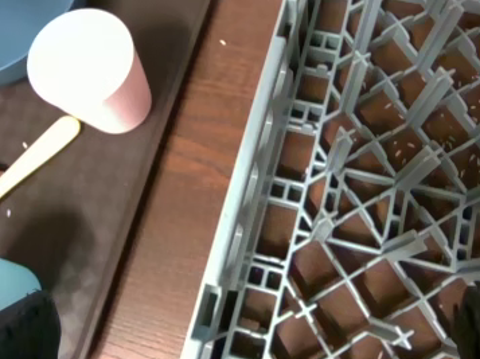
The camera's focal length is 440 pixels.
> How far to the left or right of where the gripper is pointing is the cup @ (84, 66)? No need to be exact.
left: 12 centimeters
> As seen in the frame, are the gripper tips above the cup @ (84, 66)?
no
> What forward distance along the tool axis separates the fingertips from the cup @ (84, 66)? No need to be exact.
about 24 centimeters
